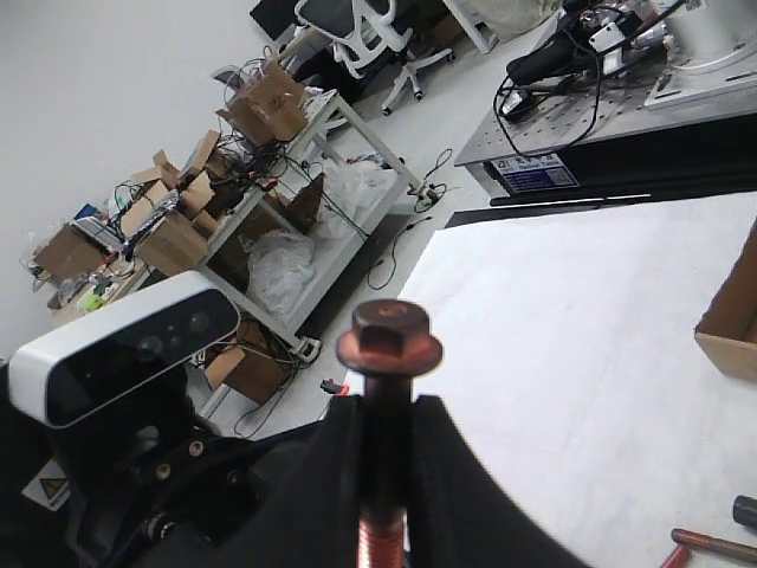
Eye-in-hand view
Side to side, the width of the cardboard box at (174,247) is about 7.3 in.
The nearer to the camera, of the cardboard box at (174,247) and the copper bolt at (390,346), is the copper bolt.
